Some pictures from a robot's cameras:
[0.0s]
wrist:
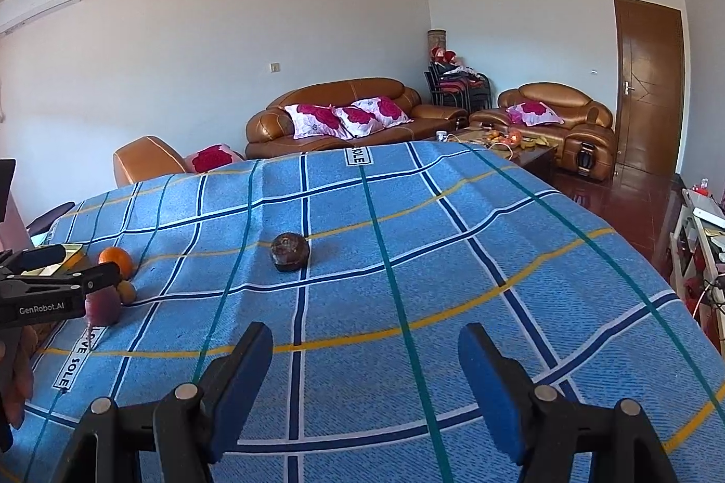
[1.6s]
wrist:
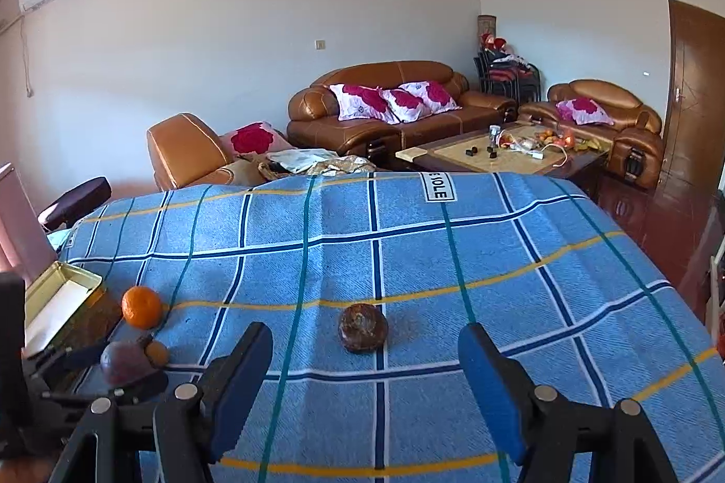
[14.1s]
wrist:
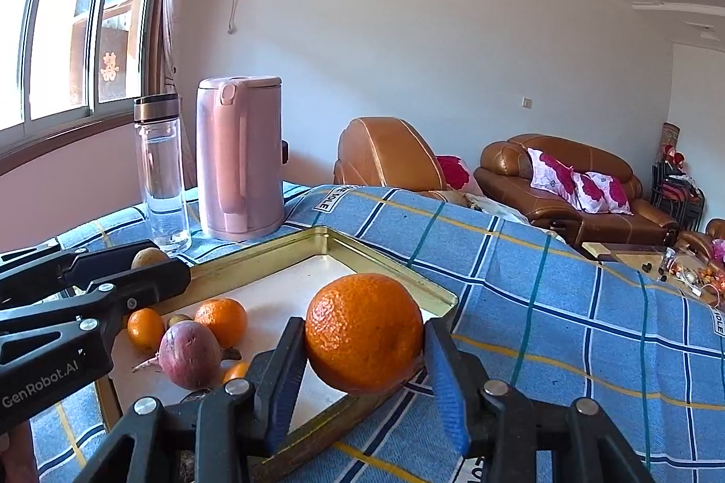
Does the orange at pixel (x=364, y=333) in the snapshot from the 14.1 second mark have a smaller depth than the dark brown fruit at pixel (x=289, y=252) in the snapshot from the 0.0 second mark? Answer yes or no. yes
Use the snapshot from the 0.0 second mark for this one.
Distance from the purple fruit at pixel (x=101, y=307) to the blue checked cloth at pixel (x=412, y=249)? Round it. 31 cm
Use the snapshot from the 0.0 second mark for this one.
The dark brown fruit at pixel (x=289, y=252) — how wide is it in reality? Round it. 4 cm
